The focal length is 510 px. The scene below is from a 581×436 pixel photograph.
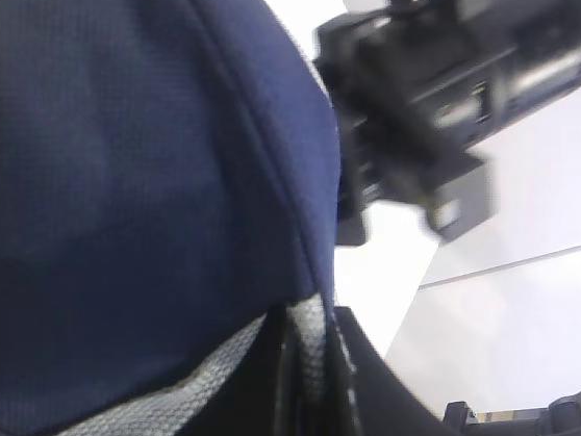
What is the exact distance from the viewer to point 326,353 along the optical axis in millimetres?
99

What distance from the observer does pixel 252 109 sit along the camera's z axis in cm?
10.0

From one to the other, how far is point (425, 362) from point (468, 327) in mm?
125

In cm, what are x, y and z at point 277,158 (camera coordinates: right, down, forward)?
(-0.3, -1.2, 10.1)

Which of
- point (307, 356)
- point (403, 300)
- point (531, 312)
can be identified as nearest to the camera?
point (307, 356)

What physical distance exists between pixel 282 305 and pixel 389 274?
0.469 m

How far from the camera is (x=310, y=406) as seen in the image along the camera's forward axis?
0.333ft

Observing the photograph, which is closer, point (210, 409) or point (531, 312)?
point (210, 409)

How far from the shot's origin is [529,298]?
0.823 metres

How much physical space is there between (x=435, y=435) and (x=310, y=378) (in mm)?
35

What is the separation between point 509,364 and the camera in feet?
2.919

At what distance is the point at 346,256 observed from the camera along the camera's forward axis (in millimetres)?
515

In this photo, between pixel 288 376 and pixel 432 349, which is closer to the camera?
pixel 288 376

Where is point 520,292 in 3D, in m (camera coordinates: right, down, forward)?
(0.371, 0.121, 0.828)

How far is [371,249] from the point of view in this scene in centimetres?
55.3

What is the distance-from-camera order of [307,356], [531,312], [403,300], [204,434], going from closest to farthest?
[204,434] → [307,356] → [403,300] → [531,312]

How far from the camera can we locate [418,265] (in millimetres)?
622

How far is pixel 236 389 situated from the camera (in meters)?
0.082

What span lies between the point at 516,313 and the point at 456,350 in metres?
0.138

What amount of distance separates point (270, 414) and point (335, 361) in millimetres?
21

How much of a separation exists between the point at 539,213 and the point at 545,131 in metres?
0.126

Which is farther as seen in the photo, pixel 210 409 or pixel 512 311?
pixel 512 311

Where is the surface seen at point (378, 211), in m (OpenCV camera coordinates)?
(0.101, -0.007, 0.587)
